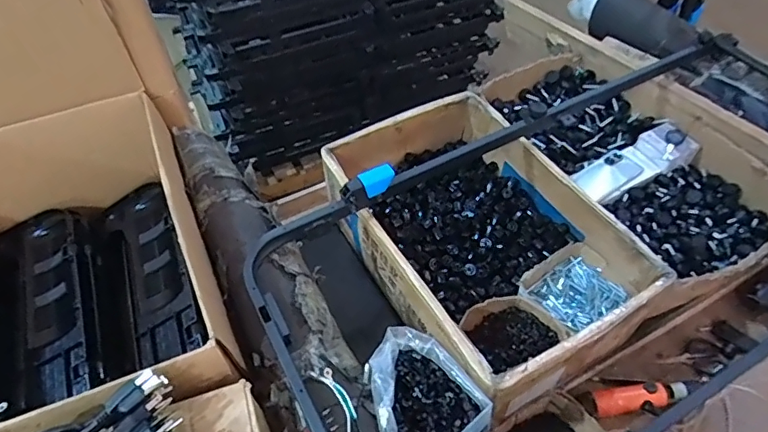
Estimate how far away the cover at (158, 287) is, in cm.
89.9
